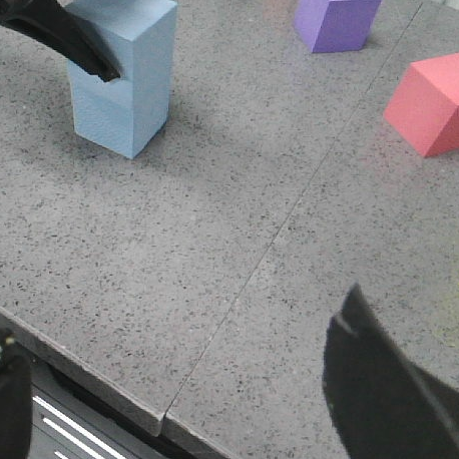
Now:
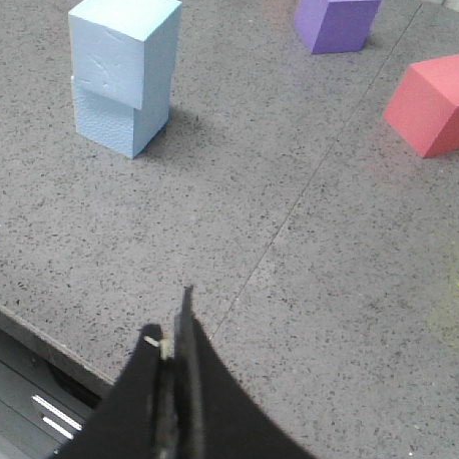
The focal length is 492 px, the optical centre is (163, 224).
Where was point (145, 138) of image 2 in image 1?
[145, 138]
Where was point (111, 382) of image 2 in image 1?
[110, 383]
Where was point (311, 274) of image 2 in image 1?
[311, 274]
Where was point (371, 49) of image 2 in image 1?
[371, 48]
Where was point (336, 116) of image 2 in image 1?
[336, 116]
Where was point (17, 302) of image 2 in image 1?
[16, 303]
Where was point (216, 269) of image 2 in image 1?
[216, 269]
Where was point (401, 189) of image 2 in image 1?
[402, 189]
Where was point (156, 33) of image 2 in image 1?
[156, 33]
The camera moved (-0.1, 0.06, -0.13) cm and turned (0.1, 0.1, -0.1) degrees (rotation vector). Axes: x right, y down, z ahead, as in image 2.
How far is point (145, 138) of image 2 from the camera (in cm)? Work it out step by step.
In image 1: (145, 138)
Lens distortion: small
With the camera's turn undone = (145, 138) rotated by (-0.1, -0.1, 0.1) degrees = (144, 139)
Parallax in x = 144 - 145 = -1 px, too small to triangulate
Estimated depth ≈ 42.6 cm
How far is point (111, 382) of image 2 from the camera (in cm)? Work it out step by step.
In image 1: (110, 383)
Lens distortion: small
With the camera's turn undone = (110, 383) rotated by (-0.1, -0.1, 0.1) degrees = (109, 384)
Parallax in x = 109 - 111 = -2 px, too small to triangulate
Estimated depth ≈ 30.6 cm
